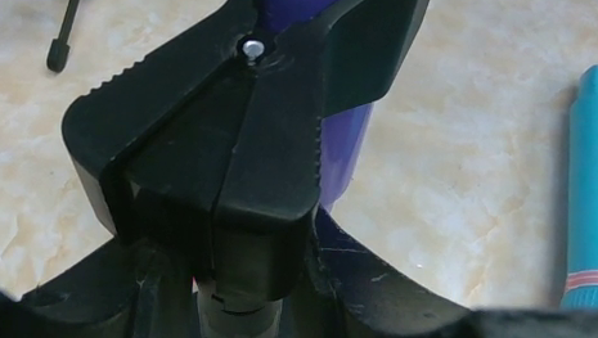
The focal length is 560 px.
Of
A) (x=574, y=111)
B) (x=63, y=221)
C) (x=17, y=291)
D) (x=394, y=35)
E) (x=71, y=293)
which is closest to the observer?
(x=71, y=293)

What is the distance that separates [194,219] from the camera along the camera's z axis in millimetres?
78

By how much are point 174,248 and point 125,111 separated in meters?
0.024

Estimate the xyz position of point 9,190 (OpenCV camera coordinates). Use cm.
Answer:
(-17.7, 1.4, 32.3)

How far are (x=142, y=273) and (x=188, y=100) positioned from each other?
0.090ft

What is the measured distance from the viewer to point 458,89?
0.401m

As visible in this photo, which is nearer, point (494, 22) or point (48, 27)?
point (48, 27)

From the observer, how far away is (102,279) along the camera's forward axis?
82 mm

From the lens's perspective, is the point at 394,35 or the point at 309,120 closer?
the point at 309,120

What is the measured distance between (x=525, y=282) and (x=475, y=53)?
0.576 ft

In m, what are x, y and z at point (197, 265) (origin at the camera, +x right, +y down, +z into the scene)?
(-0.017, 0.016, 0.091)

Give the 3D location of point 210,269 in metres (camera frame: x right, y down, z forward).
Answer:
(-0.014, 0.016, 0.089)

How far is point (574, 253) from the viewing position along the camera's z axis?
31.4cm

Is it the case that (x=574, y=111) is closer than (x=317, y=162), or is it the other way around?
(x=317, y=162)

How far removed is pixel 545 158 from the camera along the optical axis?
375 mm

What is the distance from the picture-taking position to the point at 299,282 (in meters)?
0.100

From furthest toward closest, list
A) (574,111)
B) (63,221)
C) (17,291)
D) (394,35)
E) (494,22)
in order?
(494,22), (574,111), (63,221), (17,291), (394,35)

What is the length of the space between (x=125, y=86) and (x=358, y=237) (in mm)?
262

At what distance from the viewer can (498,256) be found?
33.5 cm

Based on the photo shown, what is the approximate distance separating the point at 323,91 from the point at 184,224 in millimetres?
29

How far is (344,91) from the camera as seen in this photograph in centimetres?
11.4

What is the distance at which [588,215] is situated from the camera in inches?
12.70

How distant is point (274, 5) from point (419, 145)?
27.7 cm
